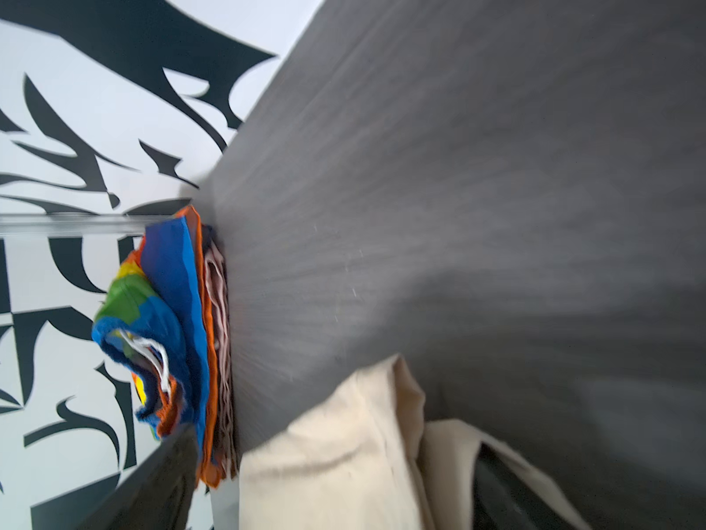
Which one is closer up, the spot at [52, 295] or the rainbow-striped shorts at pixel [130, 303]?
The rainbow-striped shorts at pixel [130, 303]
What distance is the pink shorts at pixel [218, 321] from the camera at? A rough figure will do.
About 35 centimetres
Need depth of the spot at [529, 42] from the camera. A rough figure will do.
About 9 centimetres
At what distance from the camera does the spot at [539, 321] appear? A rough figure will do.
About 9 centimetres
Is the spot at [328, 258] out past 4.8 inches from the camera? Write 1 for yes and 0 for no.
1
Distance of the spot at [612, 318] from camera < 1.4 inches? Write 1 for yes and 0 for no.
0
